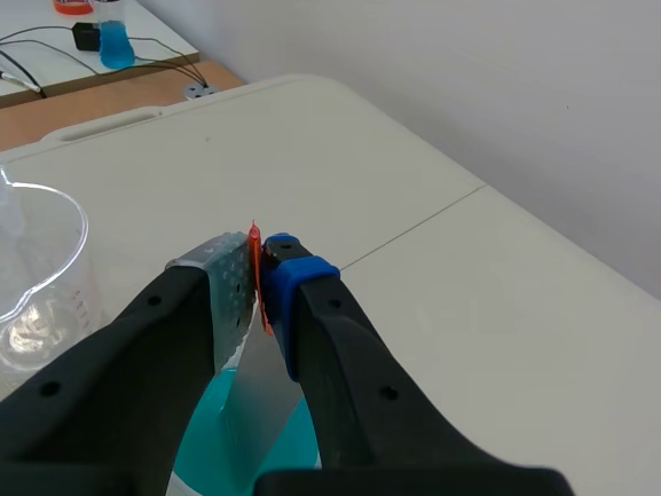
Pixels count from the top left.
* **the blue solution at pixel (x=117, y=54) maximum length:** 0.09m
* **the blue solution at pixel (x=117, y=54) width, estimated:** 0.06m
